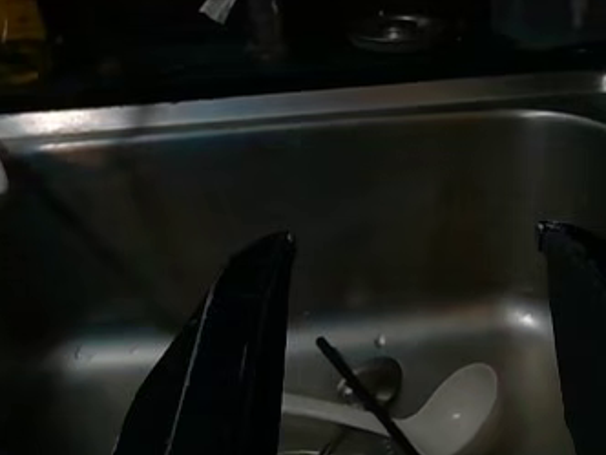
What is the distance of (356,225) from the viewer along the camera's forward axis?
1.971 feet

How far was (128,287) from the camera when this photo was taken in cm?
62.2

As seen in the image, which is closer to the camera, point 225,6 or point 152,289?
point 225,6

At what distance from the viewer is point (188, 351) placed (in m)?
0.08

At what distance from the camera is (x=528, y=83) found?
0.56m

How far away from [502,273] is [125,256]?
12.12 inches

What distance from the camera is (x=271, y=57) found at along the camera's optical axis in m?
0.59

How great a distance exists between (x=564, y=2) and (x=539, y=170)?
134 mm

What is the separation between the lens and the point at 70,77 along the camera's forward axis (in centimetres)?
59.3

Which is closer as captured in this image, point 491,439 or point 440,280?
point 491,439

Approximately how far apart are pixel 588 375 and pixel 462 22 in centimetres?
56.7

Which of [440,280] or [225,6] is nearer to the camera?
[225,6]

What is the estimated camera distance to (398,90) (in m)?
0.56

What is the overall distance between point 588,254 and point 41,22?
1.849 feet

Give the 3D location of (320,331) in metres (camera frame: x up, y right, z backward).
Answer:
(-0.086, 0.016, -0.644)

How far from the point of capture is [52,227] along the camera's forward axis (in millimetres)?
587

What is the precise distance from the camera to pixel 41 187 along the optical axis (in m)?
0.57

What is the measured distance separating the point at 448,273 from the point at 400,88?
0.536ft

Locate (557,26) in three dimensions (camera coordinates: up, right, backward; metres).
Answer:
(0.160, 0.203, -0.566)

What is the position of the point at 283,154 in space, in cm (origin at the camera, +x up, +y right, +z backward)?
(5.7, -1.4, -57.0)

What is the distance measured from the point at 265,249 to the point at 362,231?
1.653ft
